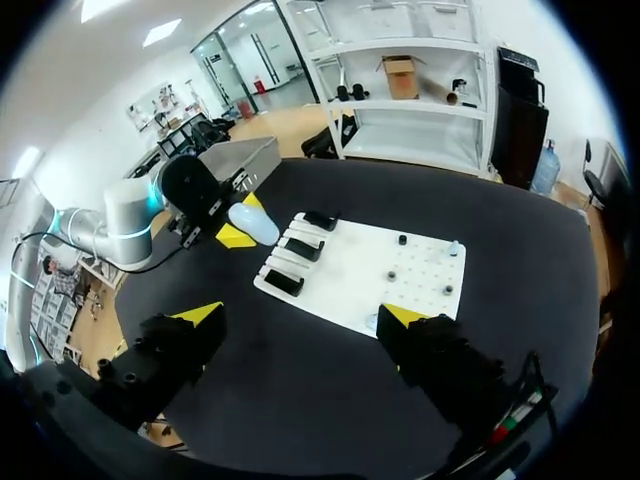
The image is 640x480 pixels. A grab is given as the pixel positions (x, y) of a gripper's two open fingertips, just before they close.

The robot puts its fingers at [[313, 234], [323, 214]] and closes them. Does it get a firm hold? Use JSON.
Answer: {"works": true}

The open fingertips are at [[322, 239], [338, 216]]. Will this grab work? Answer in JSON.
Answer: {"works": true}

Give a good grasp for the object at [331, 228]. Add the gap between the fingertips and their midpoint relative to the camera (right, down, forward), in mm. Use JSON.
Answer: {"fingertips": [[318, 238], [330, 214]], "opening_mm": 51, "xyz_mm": [28, -12, 353]}

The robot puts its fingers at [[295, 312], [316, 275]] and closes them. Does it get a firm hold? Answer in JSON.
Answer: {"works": true}

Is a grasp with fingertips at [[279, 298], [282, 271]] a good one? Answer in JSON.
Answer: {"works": true}

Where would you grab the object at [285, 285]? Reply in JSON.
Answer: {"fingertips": [[282, 300], [296, 275]]}

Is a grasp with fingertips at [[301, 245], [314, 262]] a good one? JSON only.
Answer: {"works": false, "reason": "too_narrow"}

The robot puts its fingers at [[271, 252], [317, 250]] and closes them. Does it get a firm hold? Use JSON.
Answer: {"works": false, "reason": "blocked"}

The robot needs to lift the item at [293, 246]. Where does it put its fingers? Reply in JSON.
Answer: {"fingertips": [[301, 265], [313, 242]]}

